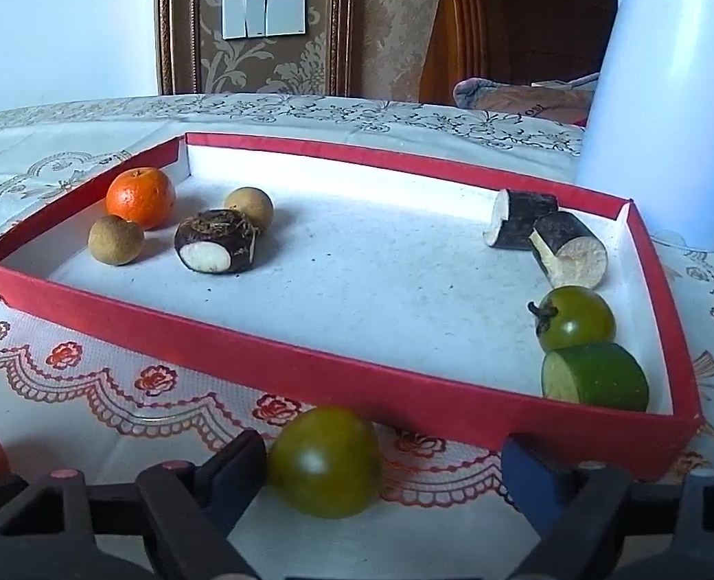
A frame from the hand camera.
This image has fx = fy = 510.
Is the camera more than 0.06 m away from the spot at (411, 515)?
Yes.
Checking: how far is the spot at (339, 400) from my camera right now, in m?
0.17 m.
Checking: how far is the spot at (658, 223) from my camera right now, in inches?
13 in.
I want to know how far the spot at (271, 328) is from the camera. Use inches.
9 in.
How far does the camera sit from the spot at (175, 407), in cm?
18 cm.
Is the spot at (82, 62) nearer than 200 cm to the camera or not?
Yes.
